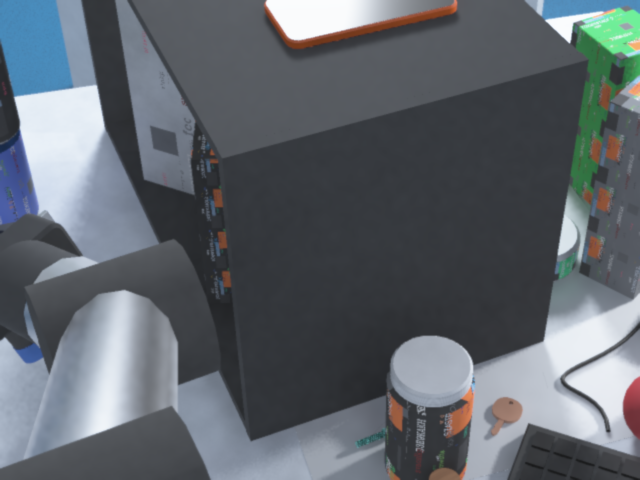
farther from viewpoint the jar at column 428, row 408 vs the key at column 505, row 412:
key
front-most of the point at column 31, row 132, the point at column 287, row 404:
point at column 287, row 404
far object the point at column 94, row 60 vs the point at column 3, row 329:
point at column 94, row 60
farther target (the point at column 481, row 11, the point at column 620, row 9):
point at column 620, row 9
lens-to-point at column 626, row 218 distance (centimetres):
107.1
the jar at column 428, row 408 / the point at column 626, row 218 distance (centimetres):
31.2
